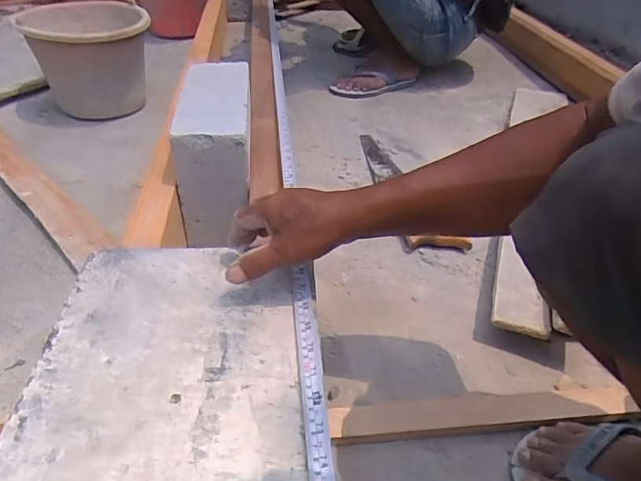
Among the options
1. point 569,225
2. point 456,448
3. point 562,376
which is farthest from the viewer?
point 562,376

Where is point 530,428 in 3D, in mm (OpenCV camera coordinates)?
(226, 203, 504)

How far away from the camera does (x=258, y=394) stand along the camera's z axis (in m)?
0.376

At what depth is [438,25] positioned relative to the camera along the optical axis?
116.8 cm

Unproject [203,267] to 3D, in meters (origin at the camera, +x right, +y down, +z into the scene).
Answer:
(-0.123, 0.029, 0.493)

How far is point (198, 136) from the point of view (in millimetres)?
602

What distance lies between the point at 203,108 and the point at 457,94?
87.4 cm

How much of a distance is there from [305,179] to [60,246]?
44.0cm

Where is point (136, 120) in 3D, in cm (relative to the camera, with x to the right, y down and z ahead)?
(-42.9, -27.9, 109.2)

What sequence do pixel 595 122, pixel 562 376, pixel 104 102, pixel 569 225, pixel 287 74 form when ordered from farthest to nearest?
pixel 287 74 > pixel 104 102 > pixel 562 376 > pixel 595 122 > pixel 569 225

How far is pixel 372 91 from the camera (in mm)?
1238

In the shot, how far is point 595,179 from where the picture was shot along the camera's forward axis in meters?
0.250

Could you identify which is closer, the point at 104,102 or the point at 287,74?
the point at 104,102

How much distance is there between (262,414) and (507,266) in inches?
16.72

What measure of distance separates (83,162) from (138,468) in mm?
767

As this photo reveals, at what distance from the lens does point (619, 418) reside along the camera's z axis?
1.718ft

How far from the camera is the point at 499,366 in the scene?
585 millimetres

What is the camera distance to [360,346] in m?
0.596

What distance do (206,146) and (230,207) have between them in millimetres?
100

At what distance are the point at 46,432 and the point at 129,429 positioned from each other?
6.0cm

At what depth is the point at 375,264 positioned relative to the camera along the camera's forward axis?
721mm

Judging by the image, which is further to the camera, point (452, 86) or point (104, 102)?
point (452, 86)

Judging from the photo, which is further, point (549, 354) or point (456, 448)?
point (549, 354)
